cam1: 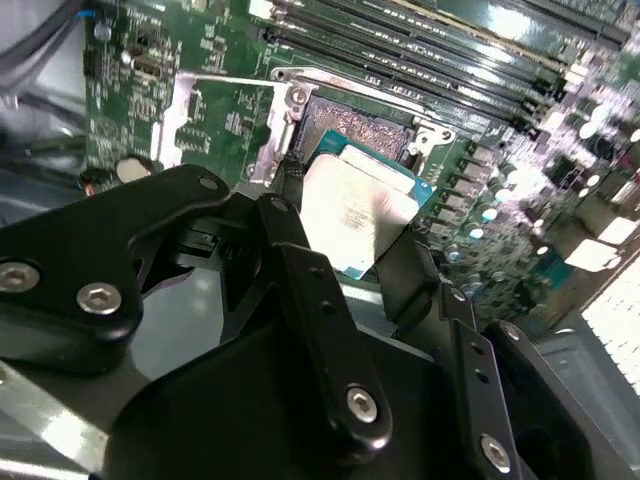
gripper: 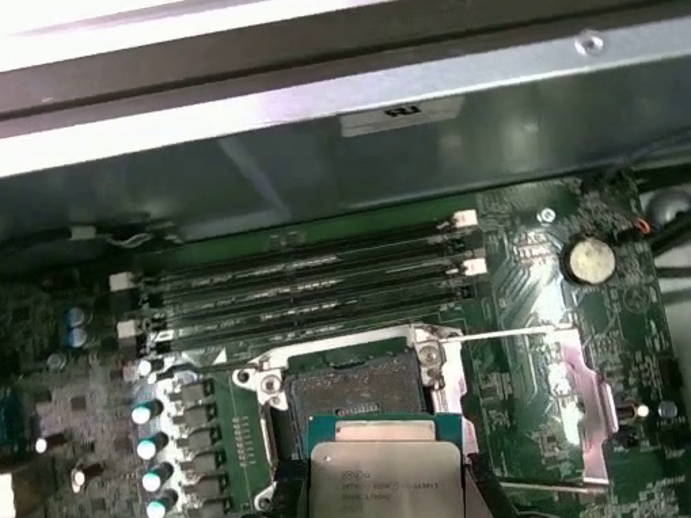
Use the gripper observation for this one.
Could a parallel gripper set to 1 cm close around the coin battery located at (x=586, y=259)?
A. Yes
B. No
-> B
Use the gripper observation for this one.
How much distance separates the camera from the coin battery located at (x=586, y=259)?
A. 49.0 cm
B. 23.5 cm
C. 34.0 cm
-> B
